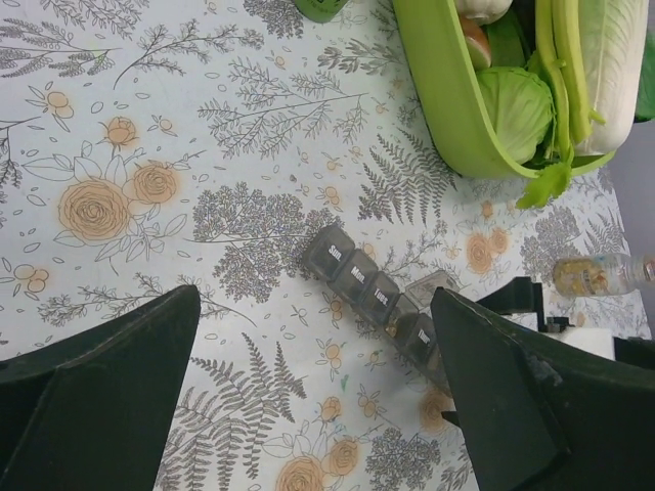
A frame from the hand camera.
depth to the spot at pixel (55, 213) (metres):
0.24
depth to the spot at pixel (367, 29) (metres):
0.39
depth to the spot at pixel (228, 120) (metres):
0.30
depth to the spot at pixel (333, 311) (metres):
0.33
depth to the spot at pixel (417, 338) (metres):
0.34
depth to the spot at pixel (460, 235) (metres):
0.42
